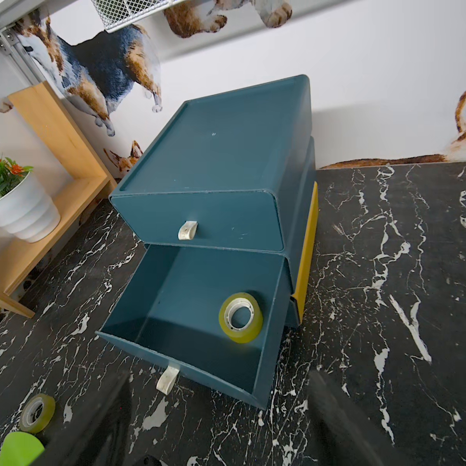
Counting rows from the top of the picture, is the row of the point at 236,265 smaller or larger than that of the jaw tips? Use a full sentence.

The row number is smaller for the point at 236,265.

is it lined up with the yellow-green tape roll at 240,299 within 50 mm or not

no

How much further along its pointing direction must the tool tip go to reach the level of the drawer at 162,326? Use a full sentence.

Depth-wise, along the approach, the drawer at 162,326 lies in front of the fingers by 192 mm.

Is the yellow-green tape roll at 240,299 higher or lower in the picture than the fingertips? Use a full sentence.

In the picture, the yellow-green tape roll at 240,299 appears higher than the fingertips.

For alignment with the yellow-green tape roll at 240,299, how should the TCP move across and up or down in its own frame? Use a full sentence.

The sideways and vertical offset from the gripper's axis to the yellow-green tape roll at 240,299 is 21 mm to the right and 109 mm down.

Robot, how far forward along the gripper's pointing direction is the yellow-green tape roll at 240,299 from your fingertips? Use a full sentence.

The forward distance from the fingertips along the approach axis to the yellow-green tape roll at 240,299 is 178 mm.

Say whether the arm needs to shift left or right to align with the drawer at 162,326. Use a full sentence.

The drawer at 162,326 lies to the gripper's left.

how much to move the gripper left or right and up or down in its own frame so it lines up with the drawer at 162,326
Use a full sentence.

The sideways and vertical offset from the gripper's axis to the drawer at 162,326 is 77 mm to the left and 160 mm down.

